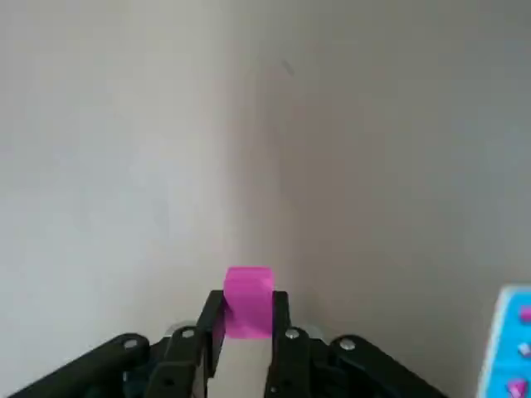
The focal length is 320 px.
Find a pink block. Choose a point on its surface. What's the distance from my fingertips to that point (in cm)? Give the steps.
Where the fingertips would meet: pixel (249, 308), depth ≈ 15.6 cm
Pink block: pixel (250, 285), depth ≈ 14.1 cm
Forward = object depth - fingertip depth = 14.1 - 15.6 = -1.5 cm
Right of the fingertips ≈ 0.1 cm
Down from the fingertips ≈ -1.5 cm
Straight-line distance = √(forward² + right² + down²) = √((-1.5)² + 0.1² + (-1.5)²) = 2.1 cm
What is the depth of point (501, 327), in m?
0.244
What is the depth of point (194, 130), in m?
0.218
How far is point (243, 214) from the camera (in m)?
0.233
